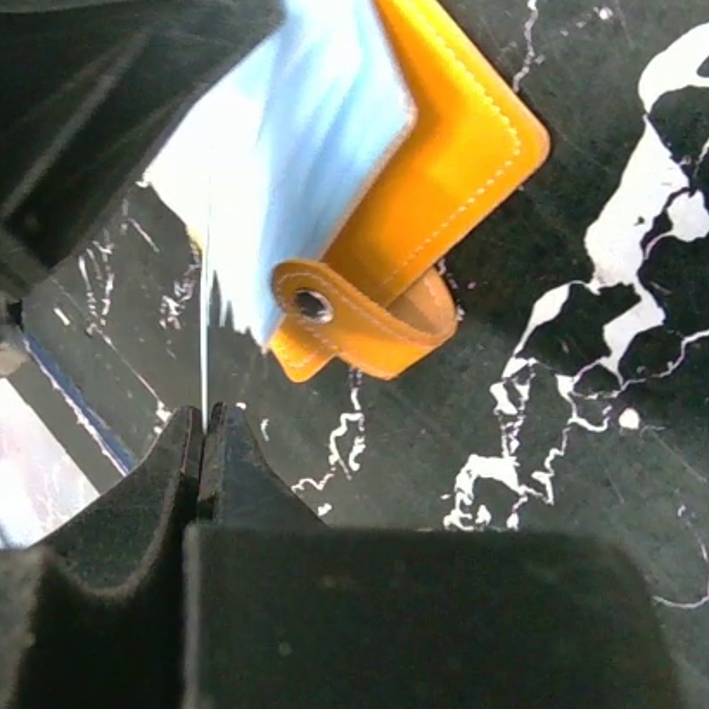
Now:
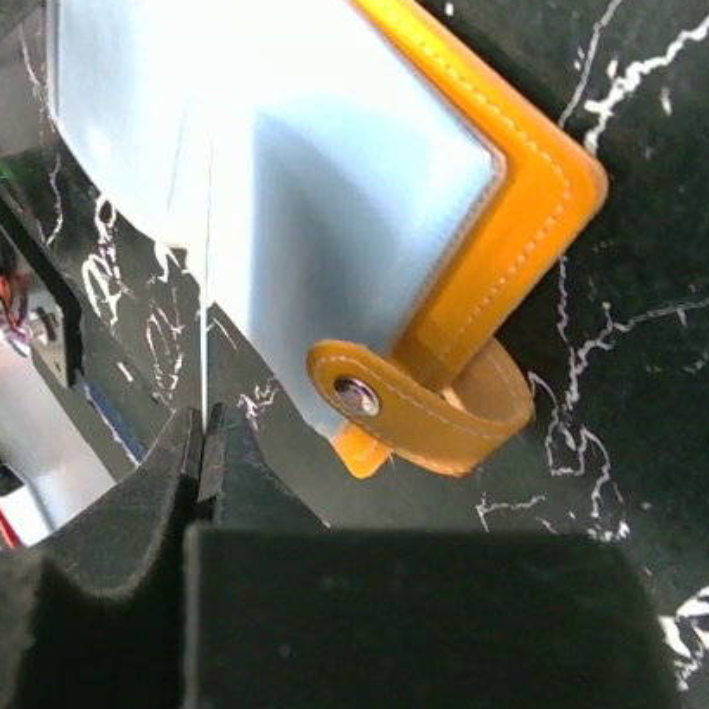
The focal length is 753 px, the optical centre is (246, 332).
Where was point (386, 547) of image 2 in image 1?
on the gripper
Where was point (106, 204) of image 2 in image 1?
hidden
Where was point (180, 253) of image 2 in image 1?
hidden
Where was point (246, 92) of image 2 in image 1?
out of view
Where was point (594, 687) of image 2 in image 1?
on the gripper
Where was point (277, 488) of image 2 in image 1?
on the gripper
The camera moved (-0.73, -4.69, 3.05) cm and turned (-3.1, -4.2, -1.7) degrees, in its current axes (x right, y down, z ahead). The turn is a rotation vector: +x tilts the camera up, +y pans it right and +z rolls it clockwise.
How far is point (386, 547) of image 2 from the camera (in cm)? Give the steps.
Match in image 1: it moves with the camera, so can't triangulate
Depth ≈ 3.3 cm
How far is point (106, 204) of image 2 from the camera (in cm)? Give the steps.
Match in image 1: hidden, so can't triangulate
Depth ≈ 26.2 cm
